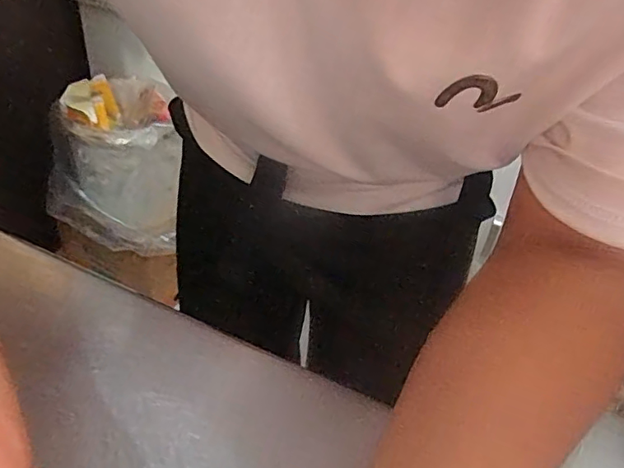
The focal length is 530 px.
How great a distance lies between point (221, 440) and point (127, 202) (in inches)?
36.28

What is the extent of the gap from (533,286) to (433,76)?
10.4 centimetres

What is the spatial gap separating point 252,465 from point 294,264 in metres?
0.27

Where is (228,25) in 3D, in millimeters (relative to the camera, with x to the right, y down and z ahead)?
(-43, -107, 271)

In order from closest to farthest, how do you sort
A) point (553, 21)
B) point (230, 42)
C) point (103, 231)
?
1. point (553, 21)
2. point (230, 42)
3. point (103, 231)

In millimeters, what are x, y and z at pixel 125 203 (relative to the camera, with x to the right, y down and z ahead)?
(-385, -64, 1090)

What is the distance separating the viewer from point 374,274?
19.16 inches

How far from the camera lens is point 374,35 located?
0.23 meters

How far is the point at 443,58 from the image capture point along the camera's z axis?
220 millimetres

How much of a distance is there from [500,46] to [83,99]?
101.1 centimetres

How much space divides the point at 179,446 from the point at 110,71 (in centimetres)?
117.5

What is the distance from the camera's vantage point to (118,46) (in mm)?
1212

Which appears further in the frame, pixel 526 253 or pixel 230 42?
pixel 230 42

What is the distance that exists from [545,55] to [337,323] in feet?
1.05

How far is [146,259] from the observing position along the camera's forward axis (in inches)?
47.81

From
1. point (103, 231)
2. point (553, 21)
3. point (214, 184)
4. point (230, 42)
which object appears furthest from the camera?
point (103, 231)

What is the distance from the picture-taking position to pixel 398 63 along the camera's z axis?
23.1 cm

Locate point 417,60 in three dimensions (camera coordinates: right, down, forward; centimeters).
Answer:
(4.5, -7.4, 22.6)

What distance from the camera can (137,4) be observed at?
28.8 centimetres

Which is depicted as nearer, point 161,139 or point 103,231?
point 161,139

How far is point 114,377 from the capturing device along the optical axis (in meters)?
0.27

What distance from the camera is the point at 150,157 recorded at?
3.543ft

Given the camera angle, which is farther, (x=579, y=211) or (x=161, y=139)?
(x=161, y=139)
